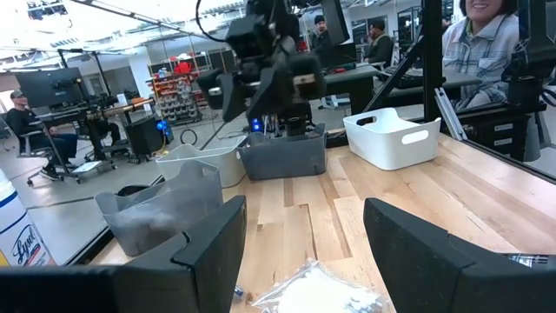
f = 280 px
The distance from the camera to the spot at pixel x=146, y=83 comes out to 3.83 m.
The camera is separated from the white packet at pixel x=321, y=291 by 0.26 m.
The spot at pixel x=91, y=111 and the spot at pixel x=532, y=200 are 3.74 m apart.
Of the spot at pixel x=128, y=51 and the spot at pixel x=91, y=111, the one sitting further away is the spot at pixel x=128, y=51.
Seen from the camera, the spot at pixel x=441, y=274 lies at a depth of 0.06 m.
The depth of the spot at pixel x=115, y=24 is 3.53 m.
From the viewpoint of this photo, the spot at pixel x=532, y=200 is 0.32 m away.
